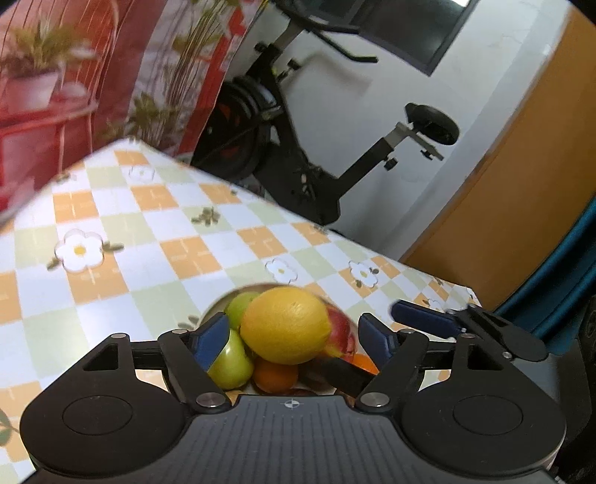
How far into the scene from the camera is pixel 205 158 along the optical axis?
1.140m

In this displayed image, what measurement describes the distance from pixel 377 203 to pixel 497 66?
0.908 metres

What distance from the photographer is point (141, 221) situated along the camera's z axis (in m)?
0.286

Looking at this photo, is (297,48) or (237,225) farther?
(297,48)

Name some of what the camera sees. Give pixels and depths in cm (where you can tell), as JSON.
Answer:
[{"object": "exercise bike", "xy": [298, 148]}, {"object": "bowl", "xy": [220, 302], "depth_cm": 23.2}, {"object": "red apple", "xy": [340, 329], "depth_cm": 21.8}, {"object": "yellow lemon", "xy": [285, 325], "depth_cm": 17.3}, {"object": "checked flower tablecloth", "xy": [148, 238], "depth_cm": 27.5}]

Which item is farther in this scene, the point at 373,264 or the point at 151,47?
the point at 151,47

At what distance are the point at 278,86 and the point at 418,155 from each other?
658 mm

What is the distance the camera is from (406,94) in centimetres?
98.5

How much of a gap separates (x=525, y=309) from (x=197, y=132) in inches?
50.42

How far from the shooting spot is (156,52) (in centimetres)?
56.3

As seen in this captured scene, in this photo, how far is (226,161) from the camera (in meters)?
1.124

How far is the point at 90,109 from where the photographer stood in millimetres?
513

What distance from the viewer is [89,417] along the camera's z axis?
44 mm

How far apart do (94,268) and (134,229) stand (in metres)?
0.073

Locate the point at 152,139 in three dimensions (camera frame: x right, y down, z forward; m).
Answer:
(-0.472, -0.380, 0.799)

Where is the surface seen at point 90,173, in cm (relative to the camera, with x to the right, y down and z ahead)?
(-27.3, -10.6, 29.3)

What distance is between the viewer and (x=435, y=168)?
107.6 cm

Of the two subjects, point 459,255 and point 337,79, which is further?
point 337,79
